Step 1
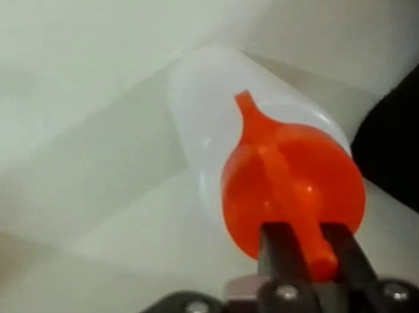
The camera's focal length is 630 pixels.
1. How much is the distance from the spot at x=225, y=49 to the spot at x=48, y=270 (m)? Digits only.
0.17
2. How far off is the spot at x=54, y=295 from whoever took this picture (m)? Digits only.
0.38
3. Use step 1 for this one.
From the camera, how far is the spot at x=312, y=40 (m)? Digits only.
0.36
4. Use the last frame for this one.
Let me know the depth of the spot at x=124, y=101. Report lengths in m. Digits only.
0.35
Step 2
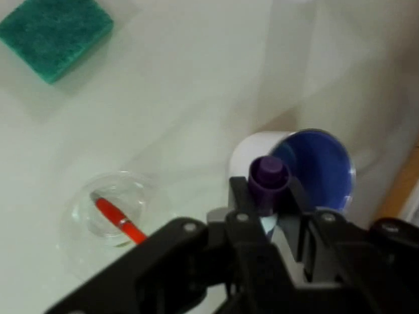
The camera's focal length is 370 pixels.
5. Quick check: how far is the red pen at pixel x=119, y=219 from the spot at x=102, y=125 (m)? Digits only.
0.10
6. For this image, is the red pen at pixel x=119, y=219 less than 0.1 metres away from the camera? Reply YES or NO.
NO.
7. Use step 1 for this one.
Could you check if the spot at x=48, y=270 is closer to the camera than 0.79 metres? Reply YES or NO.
YES.
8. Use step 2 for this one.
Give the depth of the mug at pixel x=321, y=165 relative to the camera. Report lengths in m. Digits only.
0.38
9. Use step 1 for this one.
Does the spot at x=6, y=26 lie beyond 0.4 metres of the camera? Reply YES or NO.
NO.
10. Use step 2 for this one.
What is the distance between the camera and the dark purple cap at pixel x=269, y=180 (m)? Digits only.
0.15
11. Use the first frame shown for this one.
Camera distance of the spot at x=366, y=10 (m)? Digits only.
0.36
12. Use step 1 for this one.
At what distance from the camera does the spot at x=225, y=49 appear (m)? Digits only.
0.34
